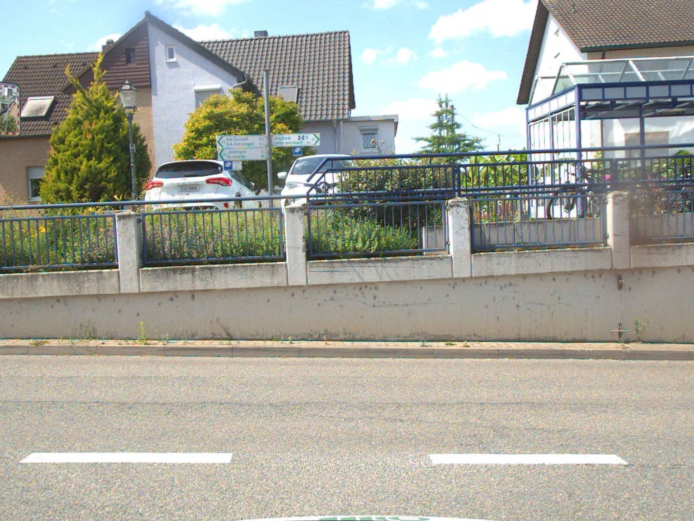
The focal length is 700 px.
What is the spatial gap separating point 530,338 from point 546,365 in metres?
1.24

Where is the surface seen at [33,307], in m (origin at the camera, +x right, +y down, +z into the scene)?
(-4.80, 0.69, 10.66)

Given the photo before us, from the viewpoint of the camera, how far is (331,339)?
10892 mm

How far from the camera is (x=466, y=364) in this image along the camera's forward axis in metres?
9.99

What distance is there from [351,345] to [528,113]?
844cm

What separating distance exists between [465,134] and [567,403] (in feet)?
155

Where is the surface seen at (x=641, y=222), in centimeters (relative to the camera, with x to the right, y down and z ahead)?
(477, -58, 1143)

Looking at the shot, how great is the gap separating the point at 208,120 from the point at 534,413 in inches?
778

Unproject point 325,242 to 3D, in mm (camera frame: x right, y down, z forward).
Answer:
(-340, -275, 11149)

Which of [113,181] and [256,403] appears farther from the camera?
[113,181]

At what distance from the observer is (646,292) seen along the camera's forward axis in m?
11.3

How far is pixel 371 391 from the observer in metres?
7.90

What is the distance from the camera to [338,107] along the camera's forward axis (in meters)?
30.5

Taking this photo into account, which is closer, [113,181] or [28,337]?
[28,337]

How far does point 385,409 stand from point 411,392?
891 mm

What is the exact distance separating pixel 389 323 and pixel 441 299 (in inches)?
35.2

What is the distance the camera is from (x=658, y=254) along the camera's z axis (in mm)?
11135

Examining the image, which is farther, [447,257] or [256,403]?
[447,257]

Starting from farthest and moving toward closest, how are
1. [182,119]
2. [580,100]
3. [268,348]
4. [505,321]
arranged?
[182,119], [580,100], [505,321], [268,348]

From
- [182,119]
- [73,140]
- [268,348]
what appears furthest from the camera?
[182,119]

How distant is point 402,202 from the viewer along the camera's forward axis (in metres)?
10.9

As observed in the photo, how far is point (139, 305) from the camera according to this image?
10761mm

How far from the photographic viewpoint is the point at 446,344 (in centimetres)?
1078
